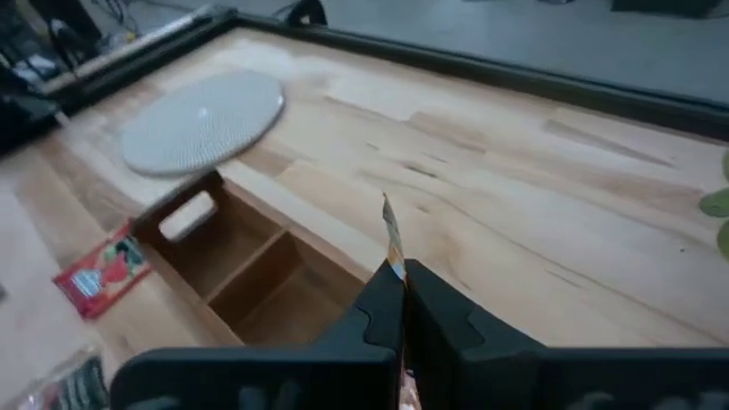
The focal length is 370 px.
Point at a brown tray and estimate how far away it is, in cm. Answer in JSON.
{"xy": [269, 284], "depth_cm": 24.3}
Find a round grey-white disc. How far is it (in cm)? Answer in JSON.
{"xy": [206, 121], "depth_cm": 42.3}
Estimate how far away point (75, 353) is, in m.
0.250
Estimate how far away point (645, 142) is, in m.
0.298
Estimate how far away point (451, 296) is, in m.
0.080
